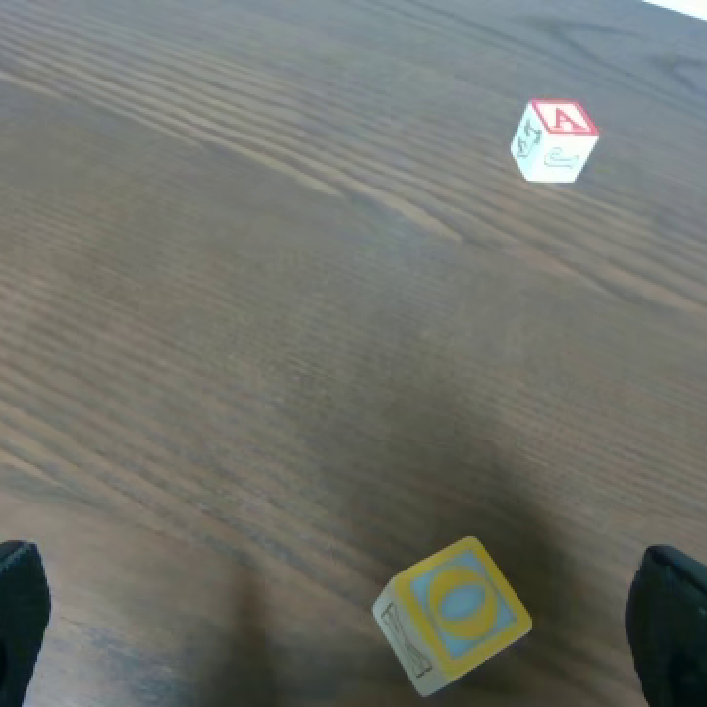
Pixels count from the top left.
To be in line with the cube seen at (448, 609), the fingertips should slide 32 mm to the right.
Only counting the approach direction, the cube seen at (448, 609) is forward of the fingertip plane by 52 mm.
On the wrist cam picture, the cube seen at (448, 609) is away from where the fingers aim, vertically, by 64 mm down.
